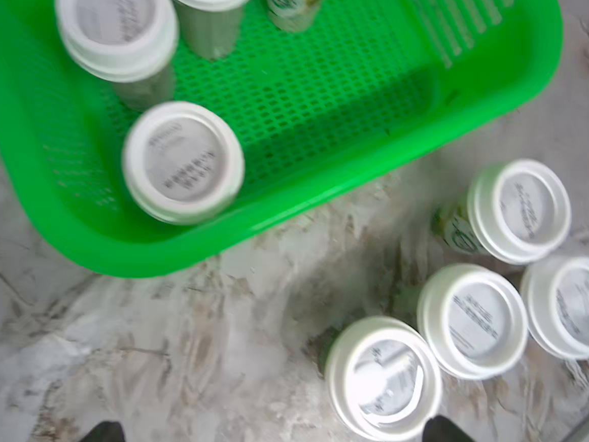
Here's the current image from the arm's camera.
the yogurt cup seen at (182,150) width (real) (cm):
7.1
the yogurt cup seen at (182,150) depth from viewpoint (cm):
21.2
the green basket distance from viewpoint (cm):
31.5
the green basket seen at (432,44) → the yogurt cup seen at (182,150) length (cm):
25.6
